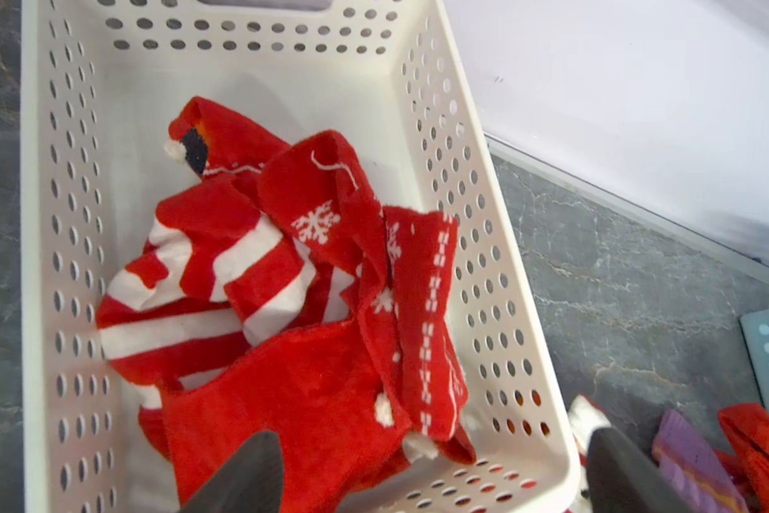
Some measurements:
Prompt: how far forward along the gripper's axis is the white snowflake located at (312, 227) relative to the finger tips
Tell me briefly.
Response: Roughly 0.115 m.

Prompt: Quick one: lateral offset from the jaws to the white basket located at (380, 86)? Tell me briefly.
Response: I'd say 0.035 m left.

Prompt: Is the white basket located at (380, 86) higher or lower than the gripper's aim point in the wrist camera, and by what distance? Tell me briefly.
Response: Roughly 0.020 m up.

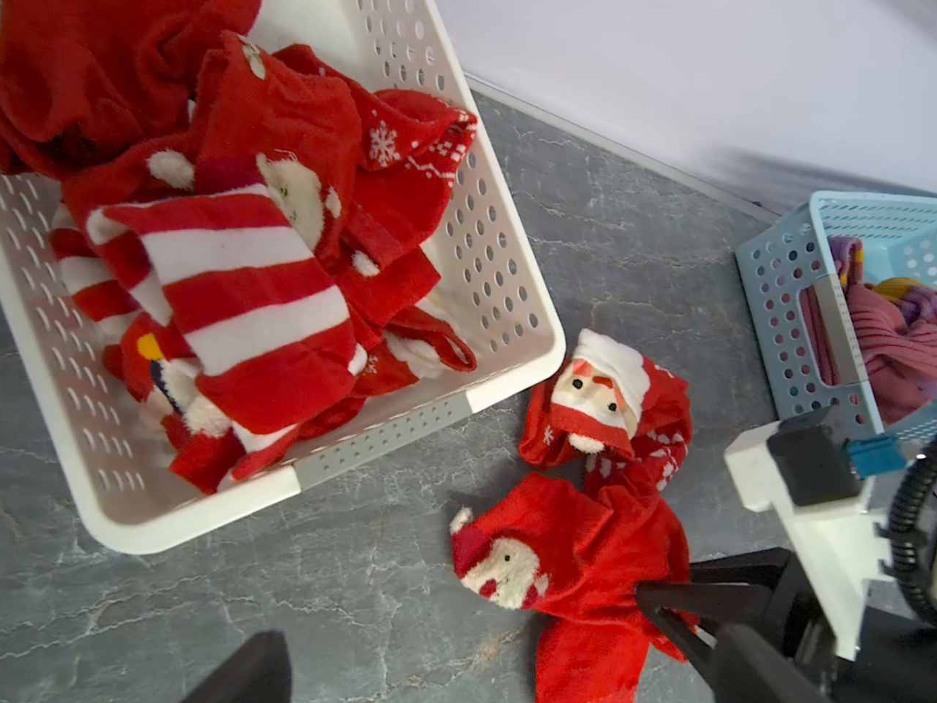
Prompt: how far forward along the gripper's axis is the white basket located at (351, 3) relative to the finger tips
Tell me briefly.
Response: Roughly 0.325 m.

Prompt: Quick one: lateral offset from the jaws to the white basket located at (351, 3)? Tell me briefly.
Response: I'd say 0.090 m left.

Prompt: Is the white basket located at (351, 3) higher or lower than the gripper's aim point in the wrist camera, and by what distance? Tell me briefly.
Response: Roughly 0.149 m up.

